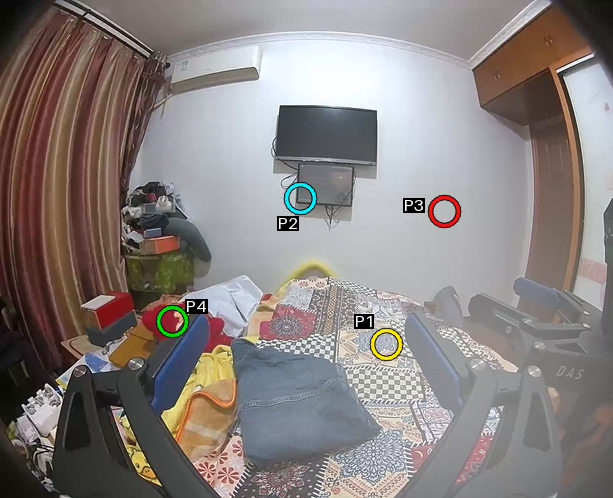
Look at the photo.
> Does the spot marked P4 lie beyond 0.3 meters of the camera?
Yes.
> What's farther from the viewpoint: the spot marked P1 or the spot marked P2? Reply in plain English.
The spot marked P2 sits farther back.
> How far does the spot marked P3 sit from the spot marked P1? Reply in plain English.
I'd say 1.49 meters.
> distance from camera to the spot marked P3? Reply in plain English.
1.67 meters or so.
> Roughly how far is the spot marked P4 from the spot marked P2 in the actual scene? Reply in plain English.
roughly 1.25 meters
